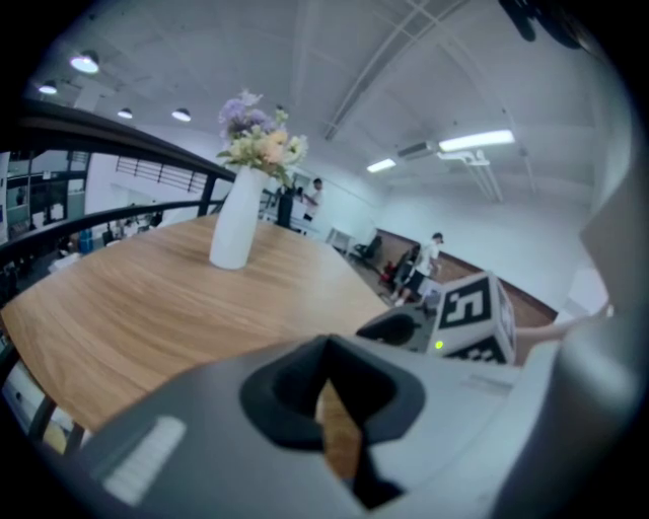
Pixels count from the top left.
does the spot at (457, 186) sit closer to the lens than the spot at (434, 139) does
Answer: no
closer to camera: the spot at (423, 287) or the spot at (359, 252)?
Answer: the spot at (423, 287)
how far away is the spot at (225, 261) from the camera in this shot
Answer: ~0.32 metres
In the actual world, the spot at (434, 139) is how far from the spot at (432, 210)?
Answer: ~1.77 metres
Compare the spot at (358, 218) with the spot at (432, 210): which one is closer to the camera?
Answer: the spot at (432, 210)
